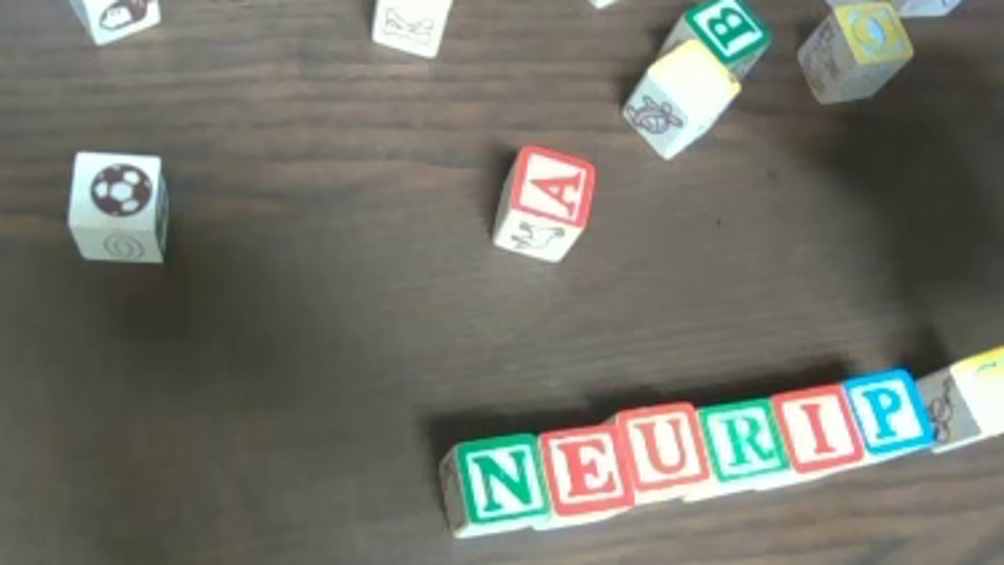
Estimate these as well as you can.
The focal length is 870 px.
Is the cube at (119, 196)'s width under 0.05 m?
yes

How wide should I open the fingers to get around the green-lettered block at (493, 472)? Tell me briefly.
About 0.033 m across.

Depth of the cube at (119, 196) from the viewer? Tell me briefly.
Roughly 0.308 m from the viewpoint.

Report the depth value at the green-lettered block at (493, 472). Answer in a sentence.
It's 0.297 m away.

